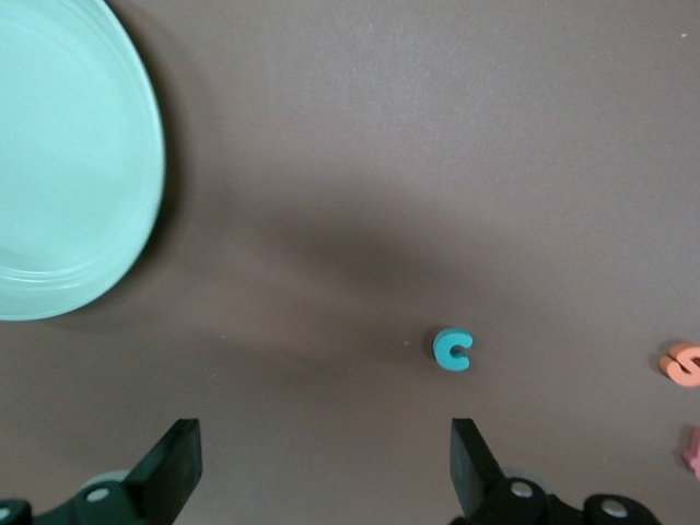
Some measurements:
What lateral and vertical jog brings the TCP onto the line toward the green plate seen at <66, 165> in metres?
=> Left by 0.149 metres; up by 0.112 metres
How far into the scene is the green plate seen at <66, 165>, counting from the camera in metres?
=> 0.233 metres
